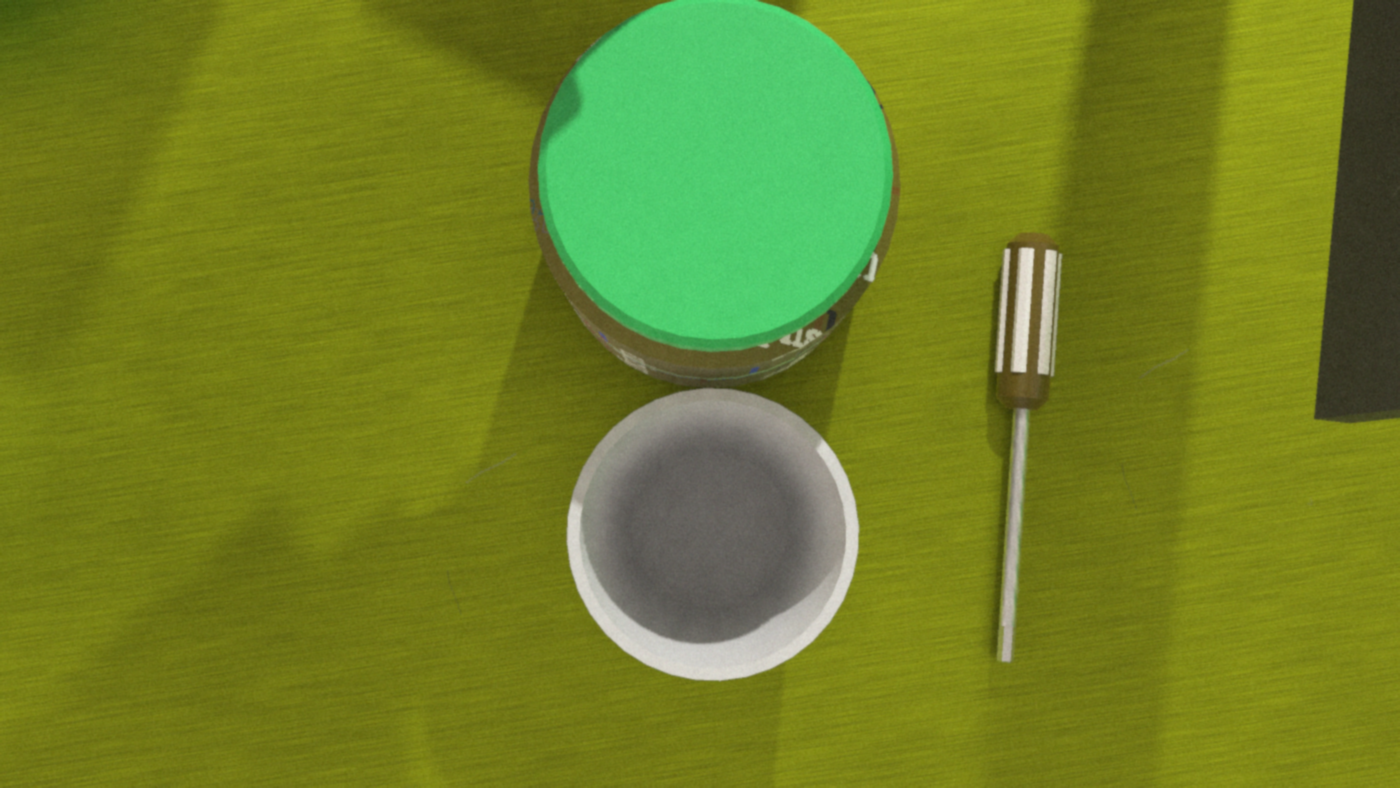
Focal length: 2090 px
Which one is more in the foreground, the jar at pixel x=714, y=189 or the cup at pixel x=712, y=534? Closer: the jar
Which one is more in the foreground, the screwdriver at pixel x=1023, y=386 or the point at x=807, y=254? Closer: the point at x=807, y=254
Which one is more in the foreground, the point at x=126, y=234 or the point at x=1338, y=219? Closer: the point at x=1338, y=219
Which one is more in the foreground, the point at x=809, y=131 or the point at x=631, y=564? Closer: the point at x=809, y=131
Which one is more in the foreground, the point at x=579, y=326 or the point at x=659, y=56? Closer: the point at x=659, y=56
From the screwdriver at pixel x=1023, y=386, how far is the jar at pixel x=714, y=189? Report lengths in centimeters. They're about 14.1 cm apart.
